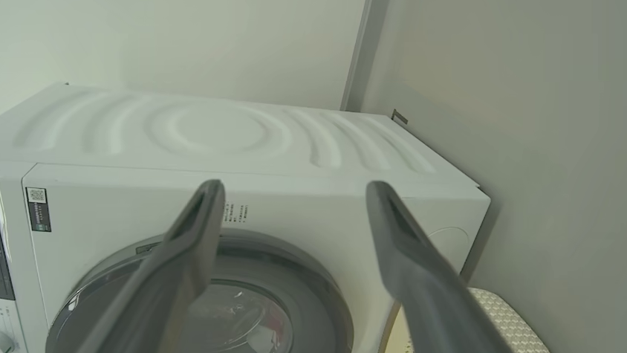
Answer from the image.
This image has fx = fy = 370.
Say whether the machine near (222, 137) is located less than 0.4 meters from the camera that shot this. Answer yes or no.
=> no
Please tell me the depth of the surface at (0, 257) as seen from the camera. Reply in plain English.
=> Looks like 0.43 meters.
How far off is the surface at (309, 93) from whoever took this picture? Reply in plain English.
=> It's about 1.07 meters away.
which one is more distant the surface at (562, 216) or the surface at (50, 181)
Reply in plain English.
=> Probably the surface at (562, 216).
Is the surface at (340, 66) farther from the camera than the surface at (264, 152), or is it the other way around? Reply in plain English.
=> I'd go with the surface at (340, 66).
Give me the range from the camera to the surface at (10, 238). Reply in plain English.
=> About 0.42 meters from the camera.
